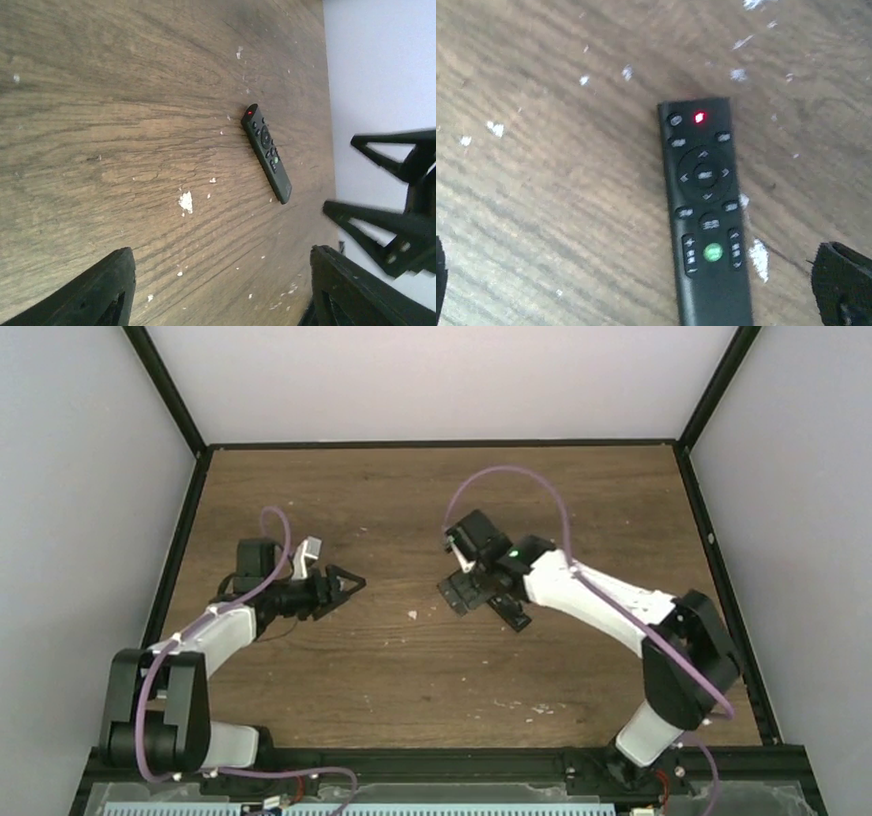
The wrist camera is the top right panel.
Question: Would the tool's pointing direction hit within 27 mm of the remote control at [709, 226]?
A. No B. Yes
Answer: A

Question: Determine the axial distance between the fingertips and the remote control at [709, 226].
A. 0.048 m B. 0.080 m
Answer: B

